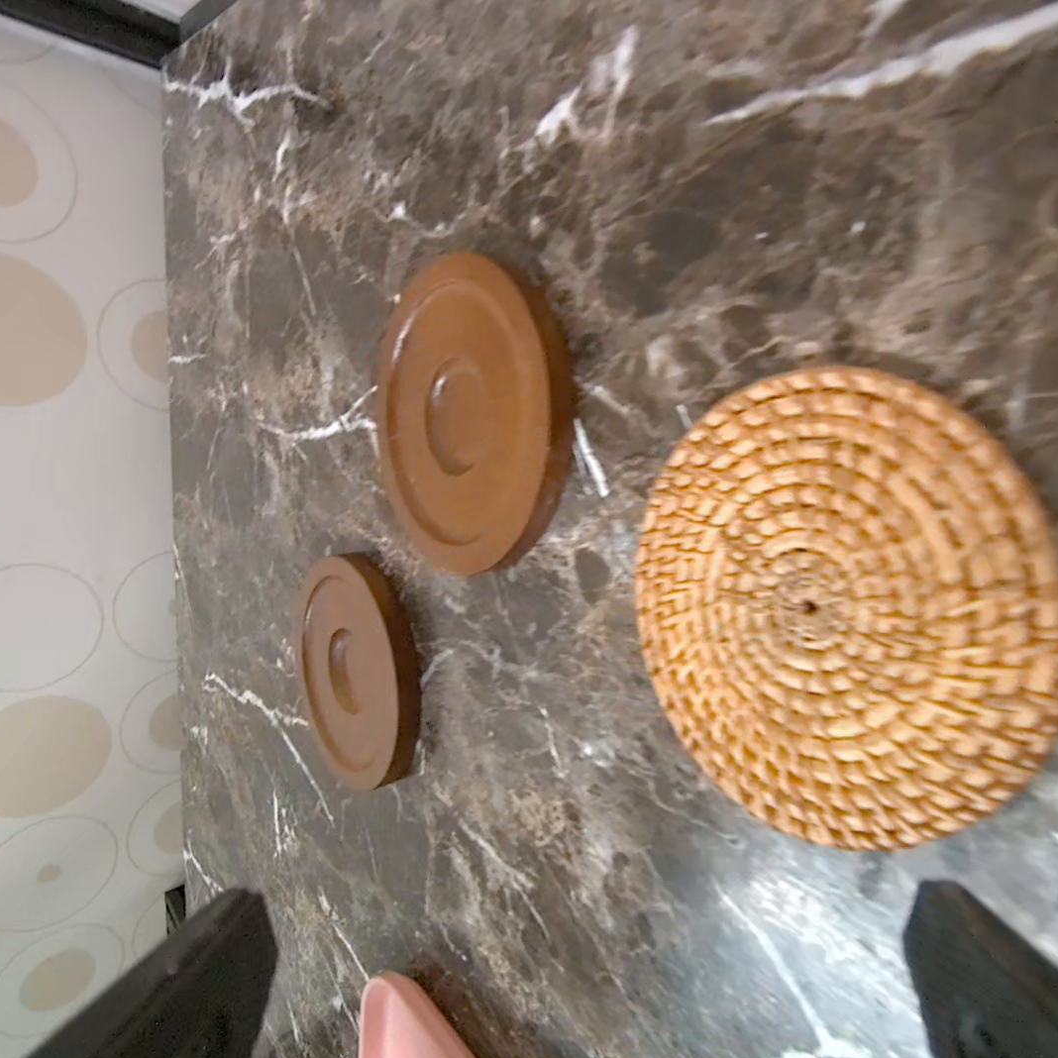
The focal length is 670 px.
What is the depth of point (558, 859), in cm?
24.0
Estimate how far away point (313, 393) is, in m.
0.348
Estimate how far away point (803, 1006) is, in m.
0.174
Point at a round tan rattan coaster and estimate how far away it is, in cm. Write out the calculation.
Pixel: (859, 627)
Edges: (648, 668), (1057, 549)
Size in the image = √((1057 - 648)² + (668 - 549)²) = 426 px
Real size ≈ 10.3 cm
Depth = focal length · real size / size in the image = 670 · 10.3 / 426 = 16.2 cm
